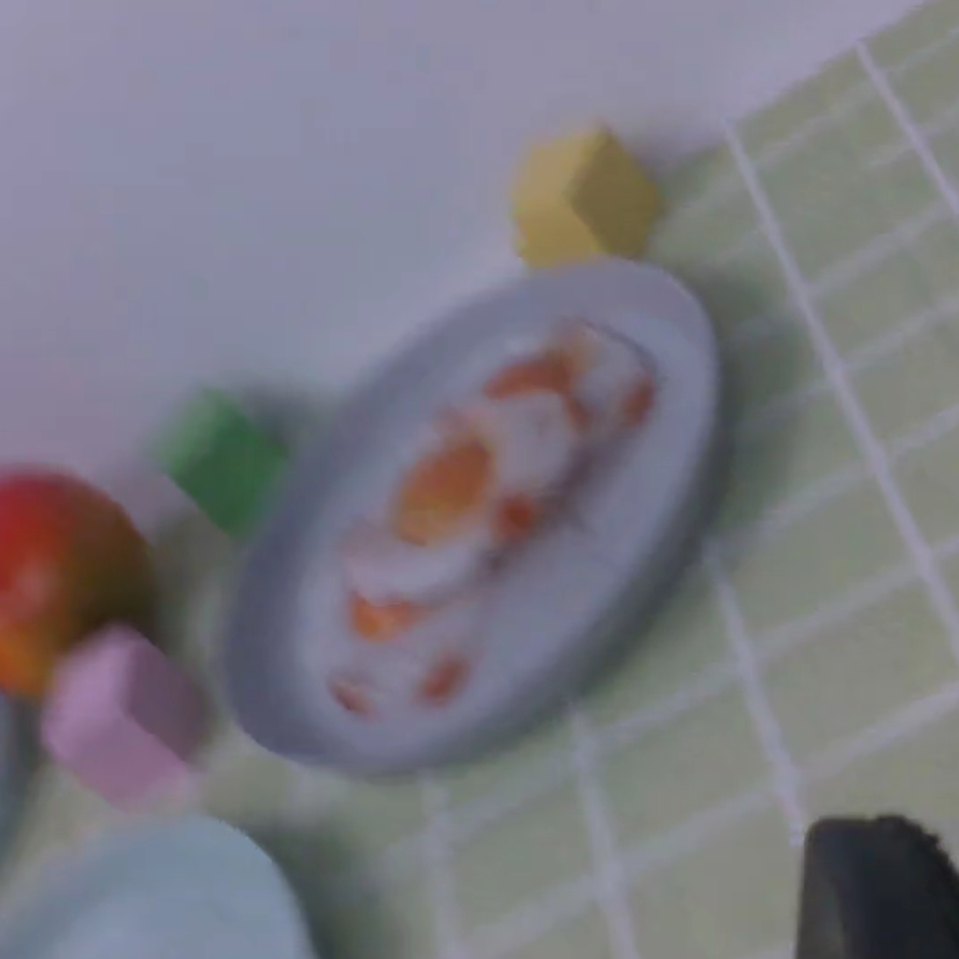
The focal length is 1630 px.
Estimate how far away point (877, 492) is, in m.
0.400
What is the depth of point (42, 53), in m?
0.543
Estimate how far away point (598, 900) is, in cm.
37.8
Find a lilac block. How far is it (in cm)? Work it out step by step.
Location: (121, 729)
Edge pixels: (58, 664), (188, 772)
Size in pixels = √((188 − 58)² + (772 − 664)²) = 169 px
Actual size ≈ 5.8 cm
Distance = focal length × actual size ÷ size in pixels = 1630 × 5.8 ÷ 169 = 55.9 cm
